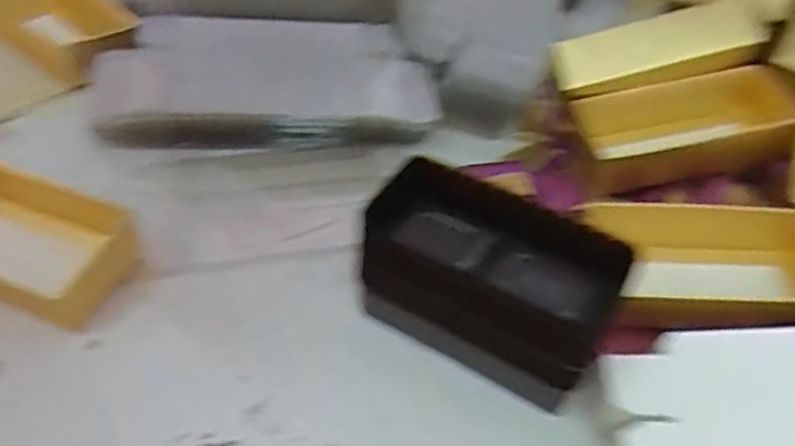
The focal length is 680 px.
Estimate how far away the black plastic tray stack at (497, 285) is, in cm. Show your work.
Edge pixels: (363, 216), (608, 323)
Actual size ≈ 12.2 cm
Apparent size = √((608 - 363)² + (323 - 216)²) = 267 px
Distance from the camera = focal length × actual size / apparent size = 680 × 12.2 / 267 = 31.1 cm
